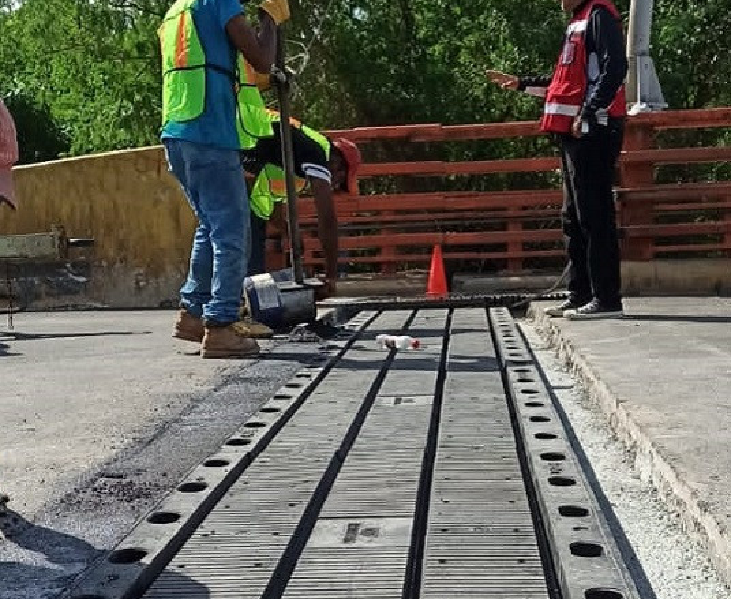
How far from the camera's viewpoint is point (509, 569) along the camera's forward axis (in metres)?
2.48

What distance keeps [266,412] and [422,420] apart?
1.97ft

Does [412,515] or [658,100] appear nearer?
[412,515]

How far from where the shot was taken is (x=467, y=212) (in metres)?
9.99

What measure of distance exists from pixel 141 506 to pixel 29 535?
31 centimetres

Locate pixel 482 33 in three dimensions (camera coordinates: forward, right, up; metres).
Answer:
(12.95, 1.27, 2.89)

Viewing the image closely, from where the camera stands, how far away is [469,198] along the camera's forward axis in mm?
9617

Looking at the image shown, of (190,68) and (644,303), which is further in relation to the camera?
(644,303)

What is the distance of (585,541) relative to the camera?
8.47 ft

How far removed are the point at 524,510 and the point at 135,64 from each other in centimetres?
1322

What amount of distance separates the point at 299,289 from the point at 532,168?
3.34 meters

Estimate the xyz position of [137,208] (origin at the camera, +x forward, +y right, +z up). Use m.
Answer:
(9.84, -1.88, 0.75)

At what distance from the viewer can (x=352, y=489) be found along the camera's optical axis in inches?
125

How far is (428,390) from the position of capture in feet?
15.2

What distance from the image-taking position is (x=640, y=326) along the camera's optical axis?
617 cm

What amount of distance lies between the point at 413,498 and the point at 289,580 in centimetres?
62

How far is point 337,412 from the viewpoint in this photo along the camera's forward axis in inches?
167

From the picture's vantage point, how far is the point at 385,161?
442 inches

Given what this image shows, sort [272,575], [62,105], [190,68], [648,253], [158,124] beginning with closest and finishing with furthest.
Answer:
1. [272,575]
2. [190,68]
3. [648,253]
4. [158,124]
5. [62,105]

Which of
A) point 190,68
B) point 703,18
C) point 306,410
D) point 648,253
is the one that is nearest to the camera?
point 306,410

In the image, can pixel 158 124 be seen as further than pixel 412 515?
Yes

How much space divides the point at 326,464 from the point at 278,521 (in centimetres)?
58

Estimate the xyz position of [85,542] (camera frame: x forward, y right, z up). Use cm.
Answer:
(283, -66, -57)
